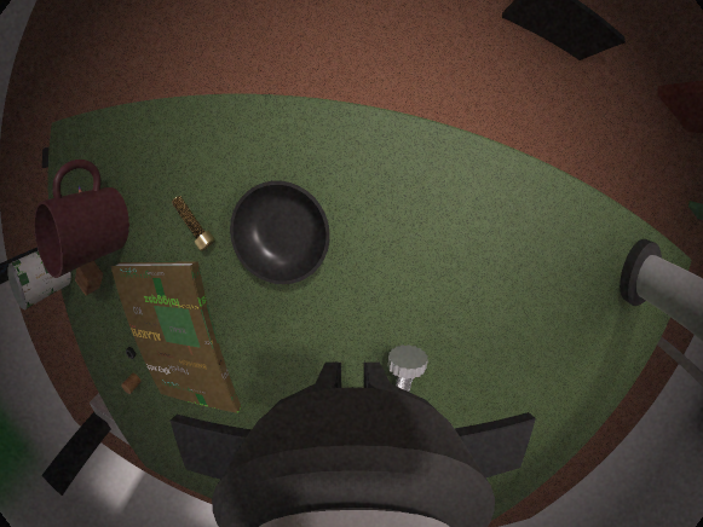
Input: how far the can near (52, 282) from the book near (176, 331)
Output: approx. 260 mm
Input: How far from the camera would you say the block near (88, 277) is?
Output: approx. 236 mm
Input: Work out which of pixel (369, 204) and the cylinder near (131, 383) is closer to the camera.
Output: pixel (369, 204)
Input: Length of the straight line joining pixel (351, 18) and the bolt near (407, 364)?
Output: approx. 1256 mm
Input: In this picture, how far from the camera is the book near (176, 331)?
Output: approx. 261 mm
